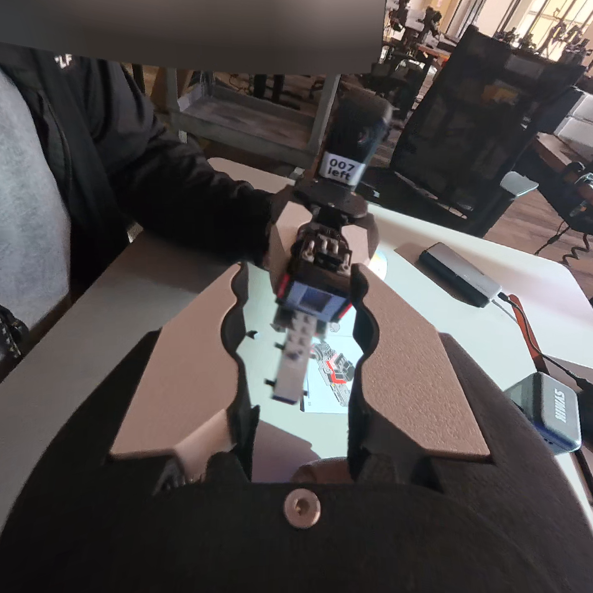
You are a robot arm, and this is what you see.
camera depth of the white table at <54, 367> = 29.0 centimetres
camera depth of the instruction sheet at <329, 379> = 34.2 centimetres
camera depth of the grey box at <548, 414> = 29.9 centimetres
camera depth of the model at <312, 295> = 18.3 centimetres
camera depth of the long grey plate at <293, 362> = 18.3 centimetres
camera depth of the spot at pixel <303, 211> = 26.3 centimetres
